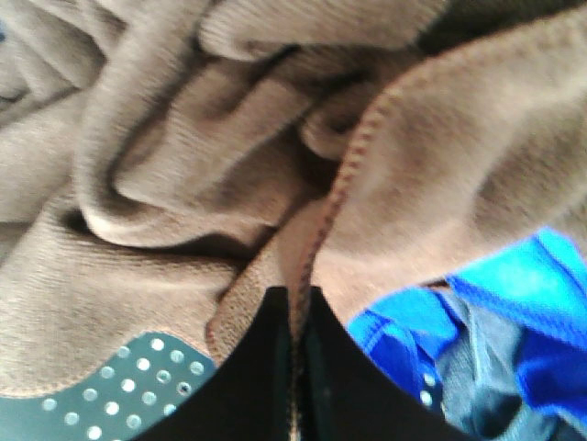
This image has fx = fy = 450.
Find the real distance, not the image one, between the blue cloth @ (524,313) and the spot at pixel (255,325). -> About 113 mm.
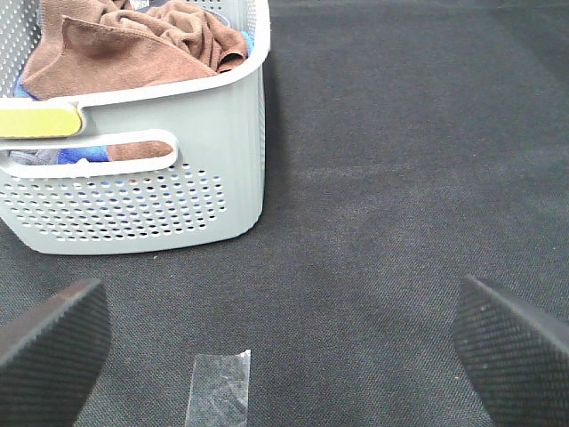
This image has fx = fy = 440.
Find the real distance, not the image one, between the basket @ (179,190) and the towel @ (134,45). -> About 203 mm.
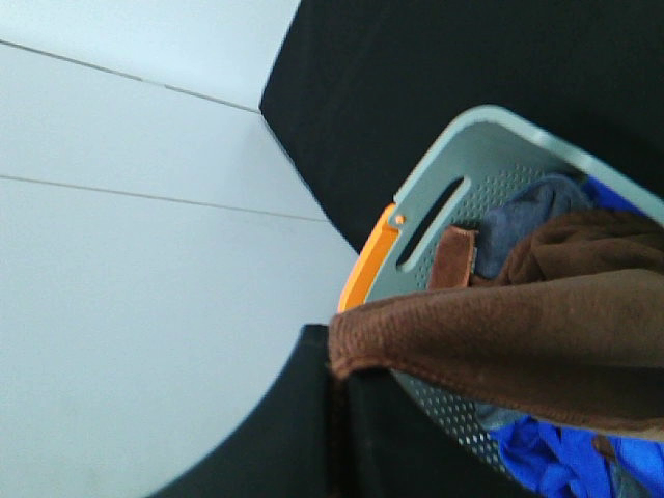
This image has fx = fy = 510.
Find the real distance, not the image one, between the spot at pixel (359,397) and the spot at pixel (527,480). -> About 459 mm.
